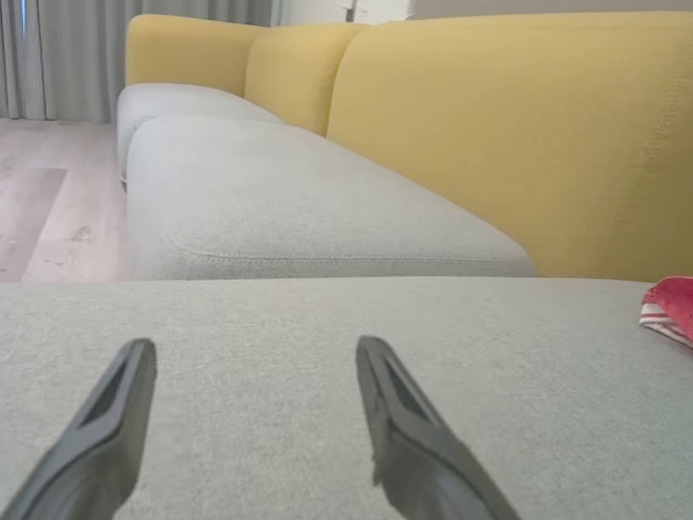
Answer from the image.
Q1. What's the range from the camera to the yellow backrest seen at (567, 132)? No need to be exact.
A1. 3 ft

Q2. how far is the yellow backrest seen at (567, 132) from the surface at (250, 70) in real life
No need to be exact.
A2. 7 ft

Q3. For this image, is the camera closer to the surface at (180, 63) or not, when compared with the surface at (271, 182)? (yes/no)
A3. no

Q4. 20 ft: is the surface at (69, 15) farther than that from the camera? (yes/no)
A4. no

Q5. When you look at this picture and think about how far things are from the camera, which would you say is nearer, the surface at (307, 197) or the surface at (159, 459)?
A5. the surface at (159, 459)

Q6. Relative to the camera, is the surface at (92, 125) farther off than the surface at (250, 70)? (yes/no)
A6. yes

